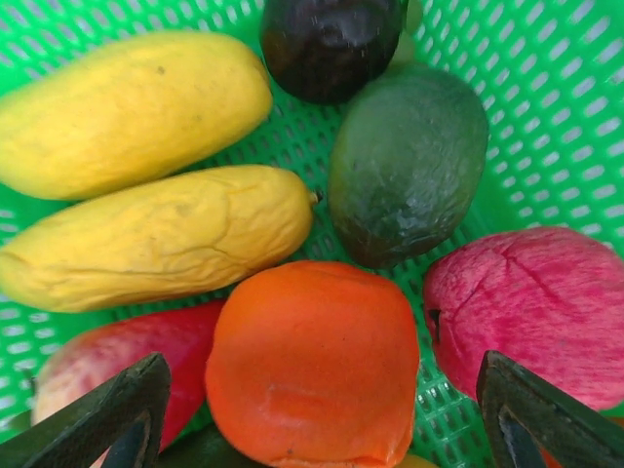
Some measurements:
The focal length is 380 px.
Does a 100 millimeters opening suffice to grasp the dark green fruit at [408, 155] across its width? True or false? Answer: True
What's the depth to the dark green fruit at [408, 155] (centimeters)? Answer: 12.9 centimeters
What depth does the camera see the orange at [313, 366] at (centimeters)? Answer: 10.7 centimeters
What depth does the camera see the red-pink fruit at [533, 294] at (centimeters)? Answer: 11.2 centimeters
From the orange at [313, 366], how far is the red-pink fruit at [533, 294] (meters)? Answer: 0.068 meters
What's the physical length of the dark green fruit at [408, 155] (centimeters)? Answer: 7.5 centimeters
